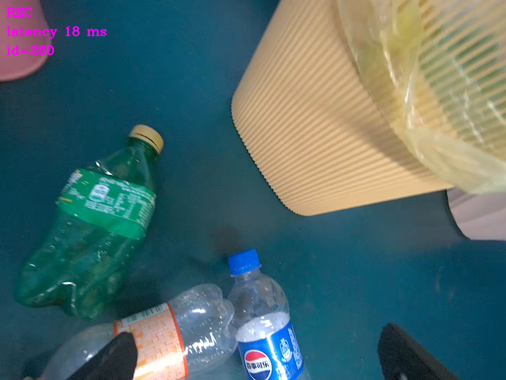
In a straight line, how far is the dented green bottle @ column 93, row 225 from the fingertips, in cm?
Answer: 14.9 centimeters
